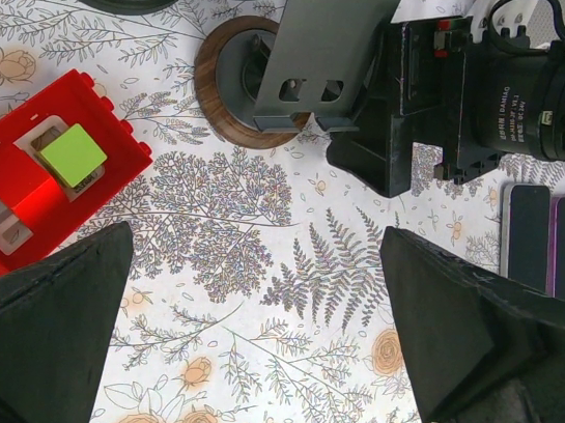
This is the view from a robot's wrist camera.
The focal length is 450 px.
**To tow the green block at (72, 156) toward the nearer side edge of the picture, do you pull it left?**
yes

**Using a camera frame where z increases straight out from the lens, is the z value of the green block at (72, 156) smaller than that of the glossy black smartphone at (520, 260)?**
yes

**Suppose the image is a map with north at the top. Is the green block at (72, 156) north of the glossy black smartphone?**
yes

**To spot the glossy black smartphone near the beginning of an edge-to-edge sweep of the photo, should the sweep begin at the right or left edge?**
right

**Which side of the green block at (72, 156) needs a block so the glossy black smartphone can't slide sideways into it, left or right, from the camera's view?**
right

